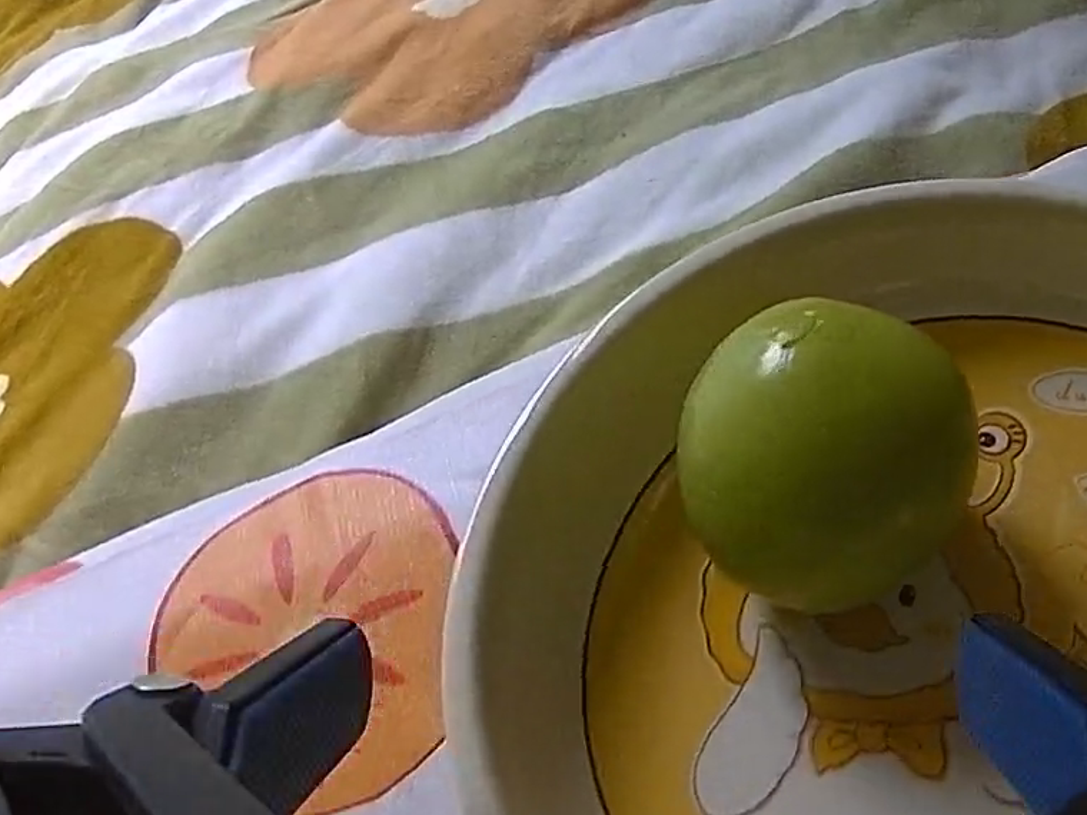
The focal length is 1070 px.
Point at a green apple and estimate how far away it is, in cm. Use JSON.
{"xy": [827, 428], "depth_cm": 17.9}
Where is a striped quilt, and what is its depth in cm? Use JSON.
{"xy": [319, 125], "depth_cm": 63.1}
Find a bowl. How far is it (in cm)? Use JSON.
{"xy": [668, 751], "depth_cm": 19.0}
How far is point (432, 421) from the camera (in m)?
0.26
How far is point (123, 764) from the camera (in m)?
0.08
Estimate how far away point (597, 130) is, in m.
0.60
